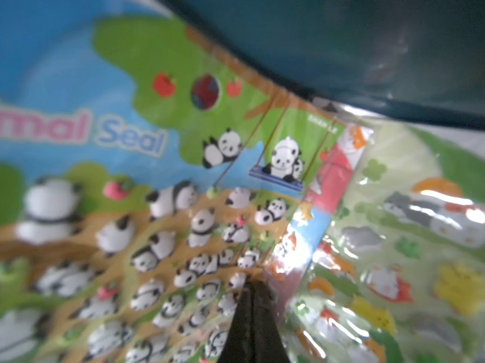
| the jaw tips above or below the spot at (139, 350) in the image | above |
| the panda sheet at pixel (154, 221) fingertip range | 2.3 in |
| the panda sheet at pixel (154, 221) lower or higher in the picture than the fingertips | higher |
